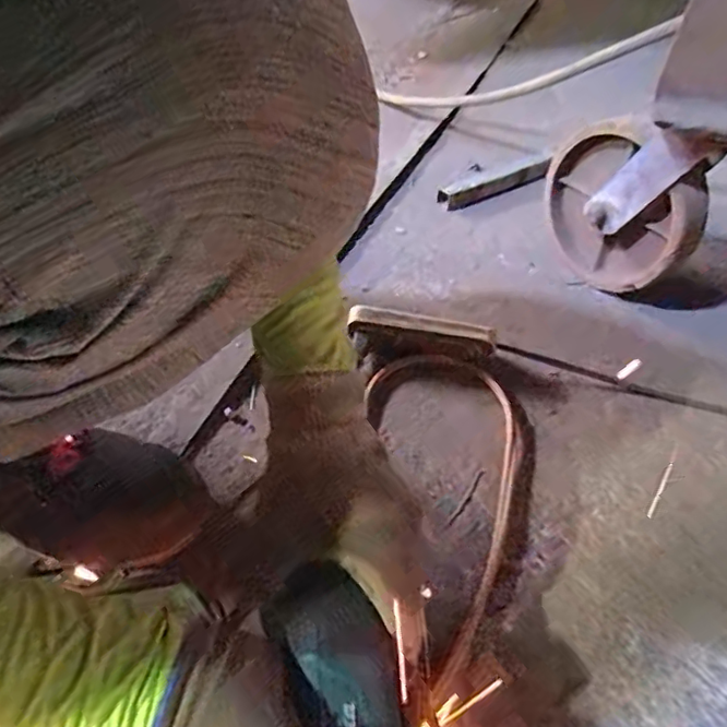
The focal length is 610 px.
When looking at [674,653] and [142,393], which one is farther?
[674,653]

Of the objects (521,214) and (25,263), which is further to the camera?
(521,214)

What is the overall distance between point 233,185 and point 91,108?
5.1cm

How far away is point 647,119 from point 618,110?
0.196ft

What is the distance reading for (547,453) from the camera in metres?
0.588

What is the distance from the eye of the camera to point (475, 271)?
0.787 metres

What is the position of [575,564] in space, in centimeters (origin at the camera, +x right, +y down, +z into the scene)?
(17.7, 16.8, 50.7)

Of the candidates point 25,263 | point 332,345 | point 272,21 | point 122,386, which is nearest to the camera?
point 272,21

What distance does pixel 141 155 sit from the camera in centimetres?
20.0

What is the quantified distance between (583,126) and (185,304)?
677 mm

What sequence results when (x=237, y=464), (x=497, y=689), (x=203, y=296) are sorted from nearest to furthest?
(x=203, y=296) → (x=497, y=689) → (x=237, y=464)

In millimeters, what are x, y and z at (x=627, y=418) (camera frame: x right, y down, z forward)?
(271, 57, 626)

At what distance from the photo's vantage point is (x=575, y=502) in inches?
21.69

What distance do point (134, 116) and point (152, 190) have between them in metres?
0.023

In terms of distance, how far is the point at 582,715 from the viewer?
16.93 inches

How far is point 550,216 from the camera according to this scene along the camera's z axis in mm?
813

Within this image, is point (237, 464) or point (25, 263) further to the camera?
point (237, 464)

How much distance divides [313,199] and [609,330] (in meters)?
0.617

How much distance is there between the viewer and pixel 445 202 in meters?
0.886

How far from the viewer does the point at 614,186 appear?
27.74 inches

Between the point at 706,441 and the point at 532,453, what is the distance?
0.187 meters

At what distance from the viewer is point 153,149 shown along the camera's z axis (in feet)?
0.654

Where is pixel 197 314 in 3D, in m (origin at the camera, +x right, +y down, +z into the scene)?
(-0.067, -0.019, 0.243)
